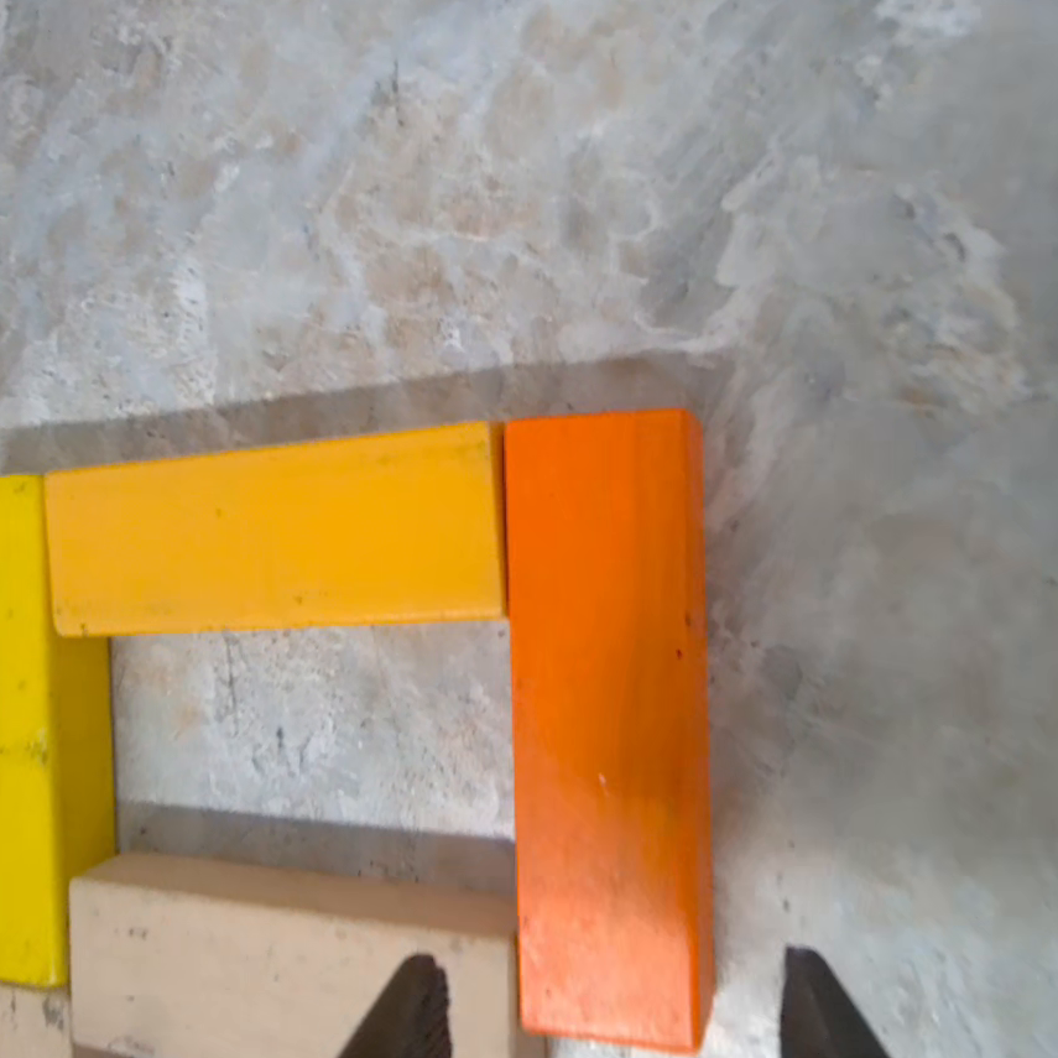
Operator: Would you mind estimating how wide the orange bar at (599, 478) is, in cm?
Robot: Best guess: 3.0 cm.
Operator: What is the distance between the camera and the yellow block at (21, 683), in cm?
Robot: Maybe 16.0 cm.
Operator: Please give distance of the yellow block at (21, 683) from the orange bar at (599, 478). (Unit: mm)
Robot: Somewhere around 120 mm.
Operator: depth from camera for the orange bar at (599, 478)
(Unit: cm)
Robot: Approximately 12.7 cm.
